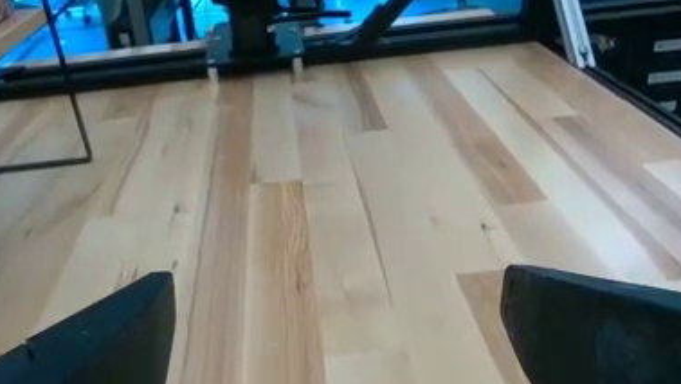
Query: How far is point (618, 199) from where the picture was taken?
(a) 443 mm (b) 740 mm
Result: (a) 443 mm
Query: Depth estimate for point (134, 143), please.
(a) 2281 mm (b) 1146 mm (c) 576 mm
Result: (c) 576 mm
Query: Could you estimate how far point (640, 136) is from the camera?
(a) 254 mm (b) 1098 mm (c) 528 mm (d) 2284 mm
Result: (c) 528 mm
